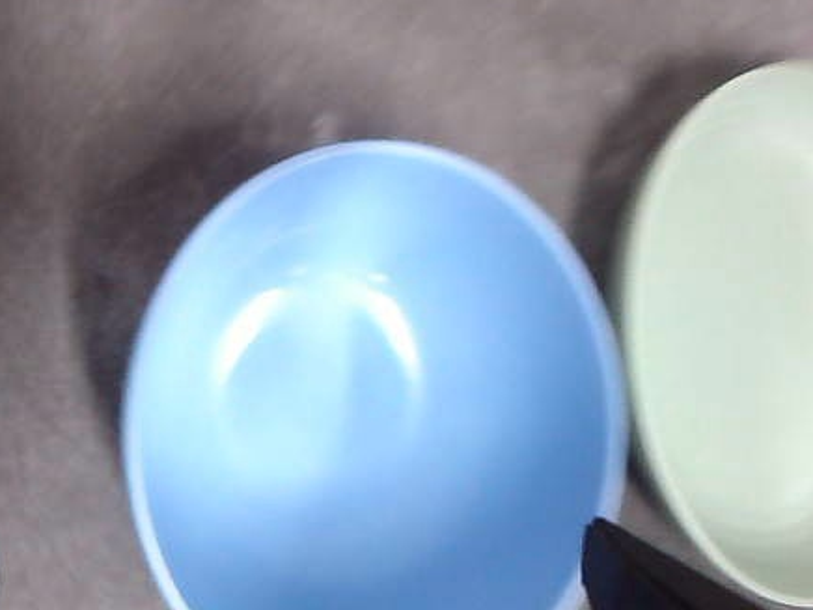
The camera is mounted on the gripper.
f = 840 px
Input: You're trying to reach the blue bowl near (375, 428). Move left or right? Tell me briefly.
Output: The blue bowl near (375, 428) lies to the gripper's right.
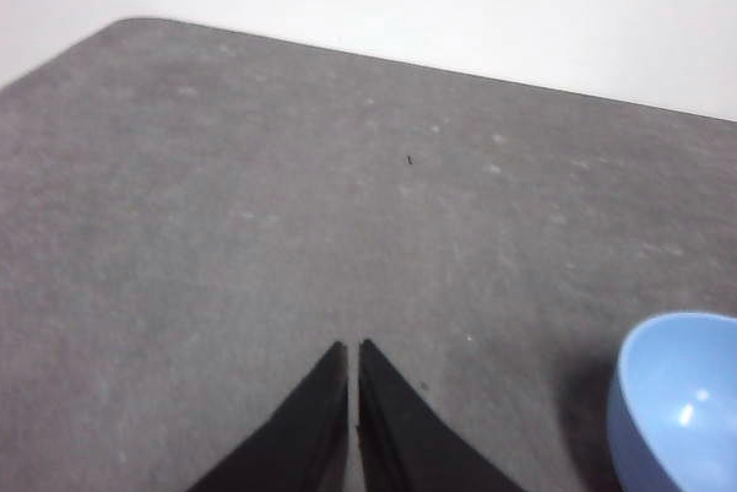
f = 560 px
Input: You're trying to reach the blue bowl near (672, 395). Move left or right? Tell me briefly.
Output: The blue bowl near (672, 395) lies to the gripper's right.
